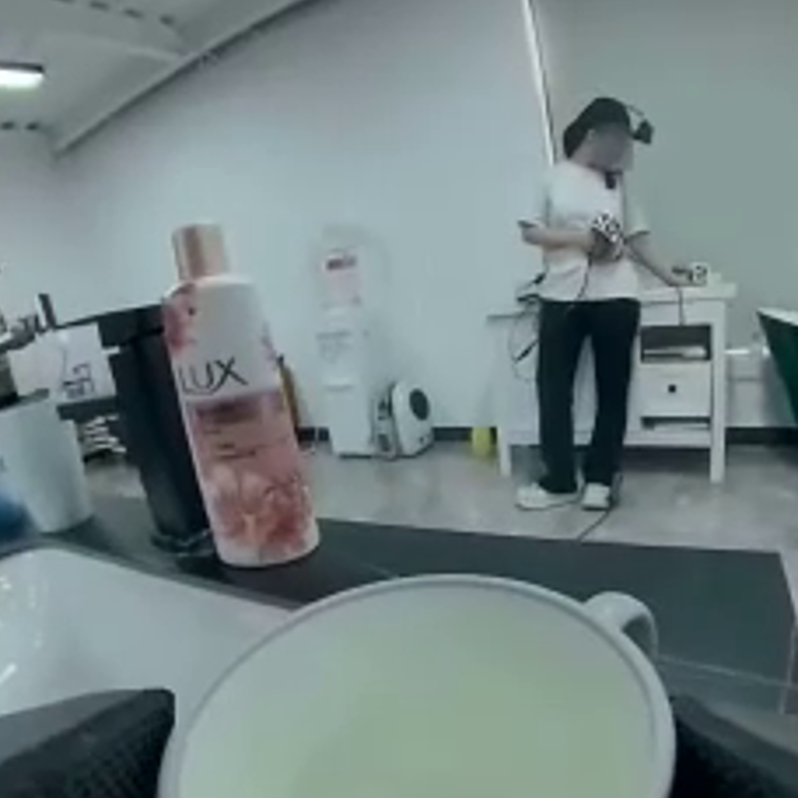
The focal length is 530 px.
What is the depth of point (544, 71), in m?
2.552
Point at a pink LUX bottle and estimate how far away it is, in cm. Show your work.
Location: (232, 411)
Opposite edges: (191, 224), (273, 565)
Apparent size = sqrt((273 - 191)^2 + (565 - 224)^2) = 351 px
Physical size ≈ 21.3 cm
Depth = focal length * physical size / apparent size = 530 * 21.3 / 351 = 32.2 cm
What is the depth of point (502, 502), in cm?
240.7
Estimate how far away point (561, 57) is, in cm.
249.1
